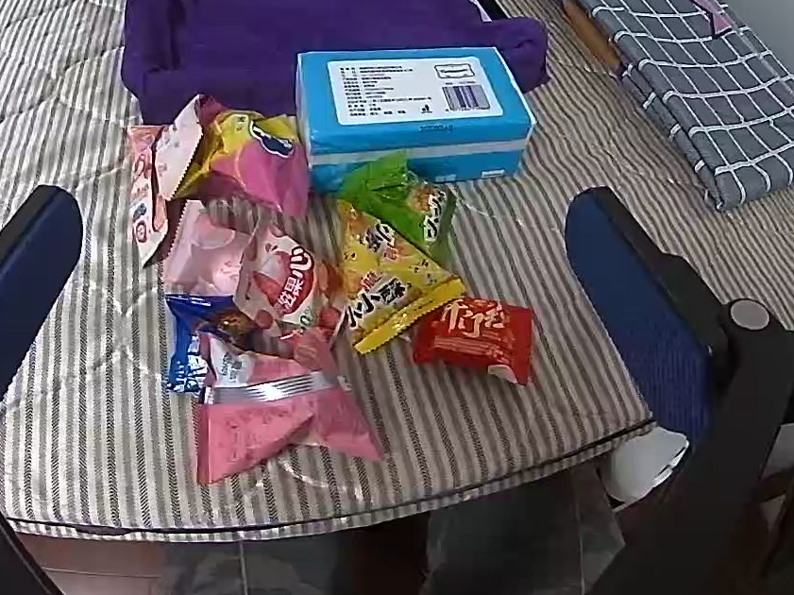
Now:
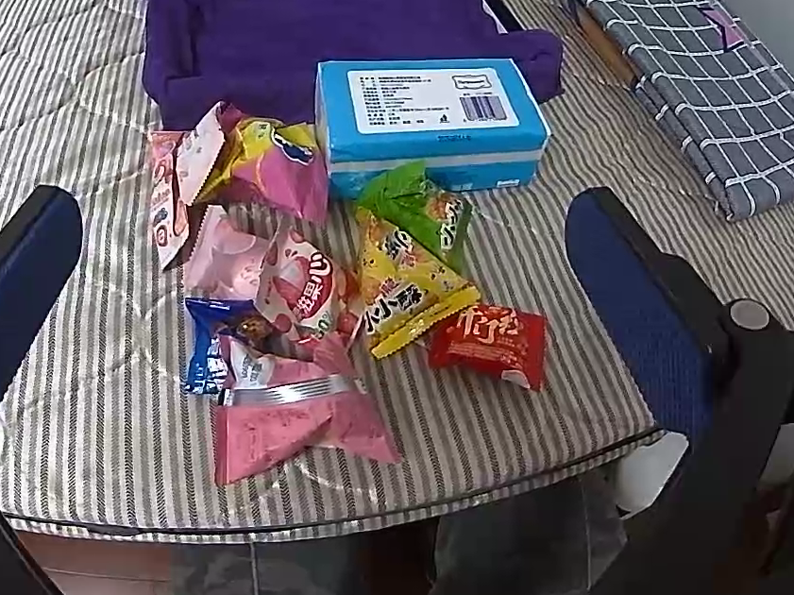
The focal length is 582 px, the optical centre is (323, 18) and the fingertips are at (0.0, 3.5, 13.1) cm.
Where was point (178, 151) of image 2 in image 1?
[157, 145]
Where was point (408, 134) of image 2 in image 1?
[389, 125]
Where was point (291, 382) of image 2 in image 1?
[271, 379]
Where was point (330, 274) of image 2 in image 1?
[312, 268]
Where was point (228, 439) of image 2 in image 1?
[209, 438]
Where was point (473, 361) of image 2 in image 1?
[458, 355]
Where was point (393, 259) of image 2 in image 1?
[375, 252]
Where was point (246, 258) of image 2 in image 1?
[226, 253]
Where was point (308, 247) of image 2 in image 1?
[288, 242]
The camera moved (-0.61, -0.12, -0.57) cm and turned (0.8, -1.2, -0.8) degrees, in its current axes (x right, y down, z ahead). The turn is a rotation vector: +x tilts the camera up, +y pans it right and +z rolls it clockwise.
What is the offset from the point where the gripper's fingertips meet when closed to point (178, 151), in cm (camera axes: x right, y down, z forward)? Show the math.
Same point in image 1: (157, 145)
Lens distortion: too large to triangulate
Depth by eye: about 37.5 cm
Right of the camera: about -9.7 cm
Down from the camera: about 8.9 cm
From the fingertips = (right, down, depth) - fingertips = (-9.7, 8.9, 37.5) - (0.0, 3.5, 13.1) = (-9.7, 5.4, 24.4) cm
Would the fingertips close on that exact spot? no
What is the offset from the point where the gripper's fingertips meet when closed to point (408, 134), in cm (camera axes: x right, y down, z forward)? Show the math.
Same point in image 1: (389, 125)
Lens distortion: small
Corrected for the turn = (389, 125) rotated by (-0.8, 1.2, 0.8) degrees = (400, 135)
Disparity in x = 400 - 408 = -8 px, too small to triangulate
Depth by eye: about 37.1 cm
Right of the camera = (x - centre x) * depth / focal length = (408 - 323) * 37.1 / 582 = 5.4 cm
Down from the camera = (y - centre y) * depth / focal length = (134 - 18) * 37.1 / 582 = 7.4 cm
From the fingertips = (right, down, depth) - fingertips = (5.4, 7.4, 37.1) - (0.0, 3.5, 13.1) = (5.4, 3.9, 24.0) cm
Would the fingertips close on that exact spot? no
